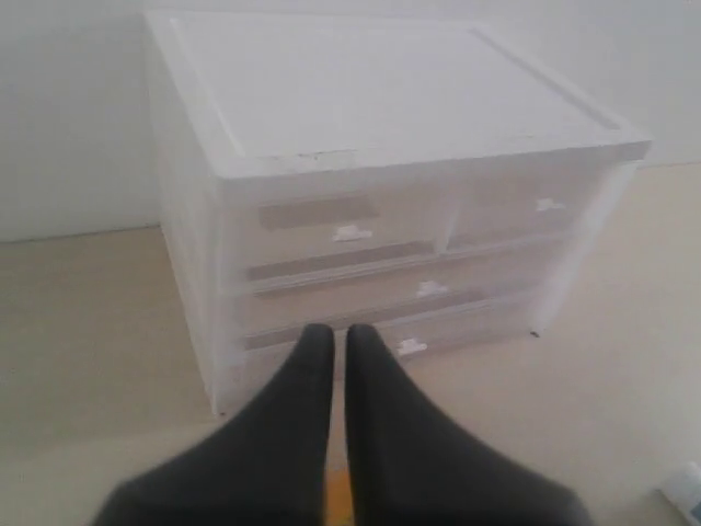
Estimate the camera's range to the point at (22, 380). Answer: Approx. 44.2 cm.
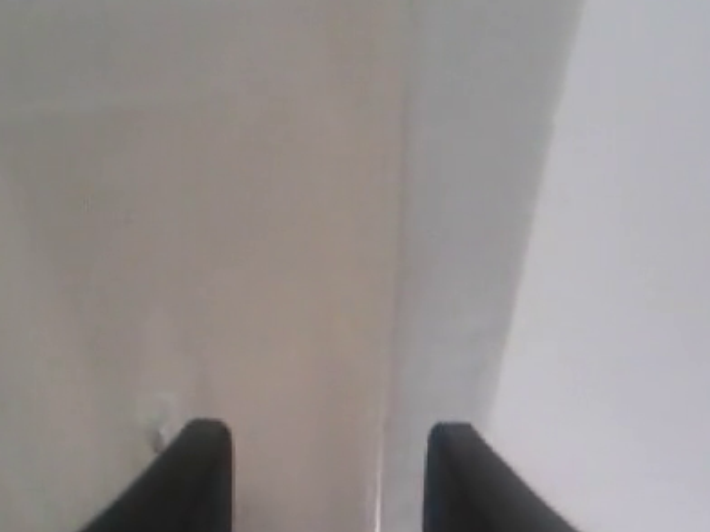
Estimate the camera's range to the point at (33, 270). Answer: Approx. 12.3 cm.
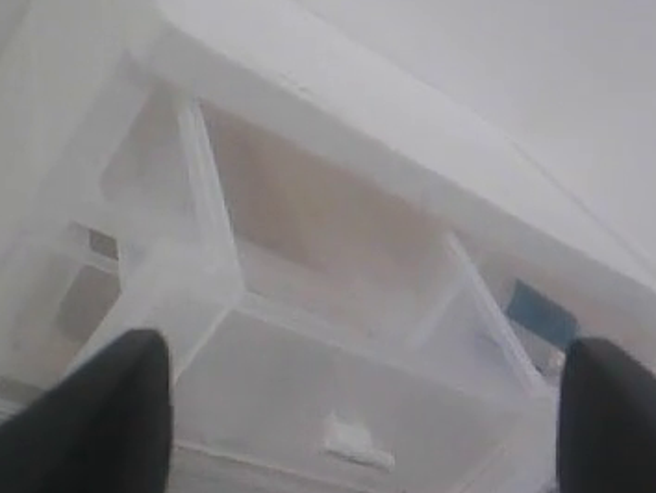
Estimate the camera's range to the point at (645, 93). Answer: Approx. 60.4 cm.
